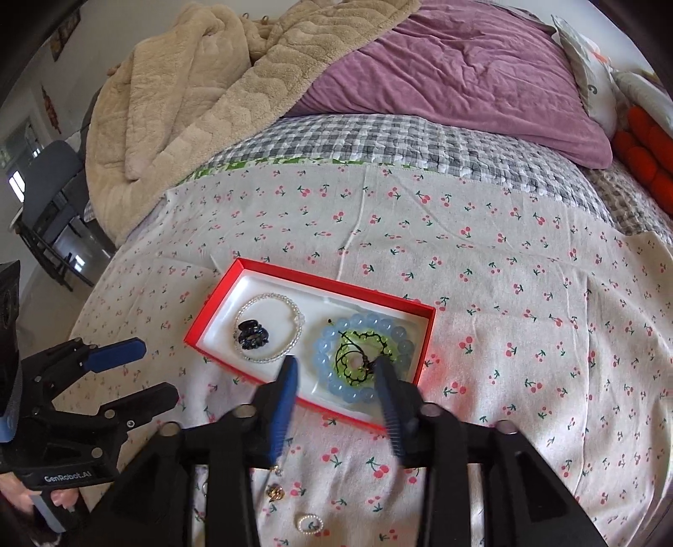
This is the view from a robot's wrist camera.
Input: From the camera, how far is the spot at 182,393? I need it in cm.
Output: 20.6
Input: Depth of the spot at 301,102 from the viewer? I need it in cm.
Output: 45.3
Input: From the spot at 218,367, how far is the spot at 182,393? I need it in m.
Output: 0.047
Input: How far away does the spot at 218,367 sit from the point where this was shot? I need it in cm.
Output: 22.8
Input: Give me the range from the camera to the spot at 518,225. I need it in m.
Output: 0.254
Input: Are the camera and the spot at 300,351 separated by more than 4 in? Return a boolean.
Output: true
